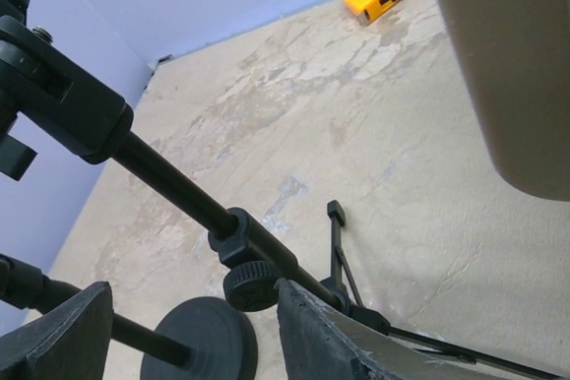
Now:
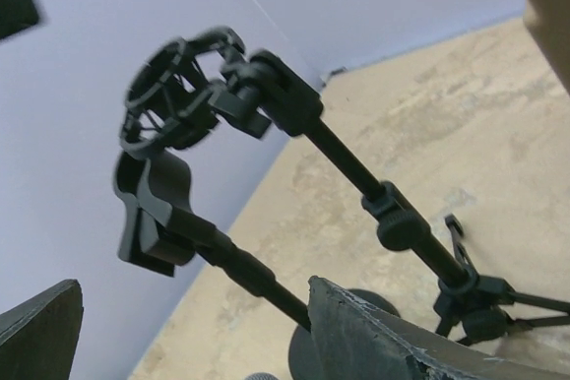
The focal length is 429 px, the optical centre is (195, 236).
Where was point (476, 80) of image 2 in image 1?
[293, 65]
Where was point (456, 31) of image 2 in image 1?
[270, 17]
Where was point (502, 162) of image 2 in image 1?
[325, 148]
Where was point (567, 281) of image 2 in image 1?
[395, 265]
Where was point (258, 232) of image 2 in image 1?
[97, 240]
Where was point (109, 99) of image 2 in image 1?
out of view
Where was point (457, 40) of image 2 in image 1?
[272, 26]
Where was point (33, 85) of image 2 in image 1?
out of view
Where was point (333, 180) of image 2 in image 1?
hidden
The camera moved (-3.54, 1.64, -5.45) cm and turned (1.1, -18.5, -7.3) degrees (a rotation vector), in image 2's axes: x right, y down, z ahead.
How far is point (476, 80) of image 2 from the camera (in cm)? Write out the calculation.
In image 1: (293, 65)
Lens distortion: small
Without the rotation = (293, 65) rotated by (-1.1, 18.5, 7.3) degrees = (480, 75)
Parallax in y = 75 − 80 = -5 px, too small to triangulate
Estimated depth ≈ 45.4 cm
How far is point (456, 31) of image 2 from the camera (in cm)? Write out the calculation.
In image 1: (270, 17)
Lens distortion: small
Without the rotation = (270, 17) rotated by (-1.1, 18.5, 7.3) degrees = (457, 22)
Parallax in y = 22 − 31 = -9 px, too small to triangulate
Estimated depth ≈ 55.6 cm
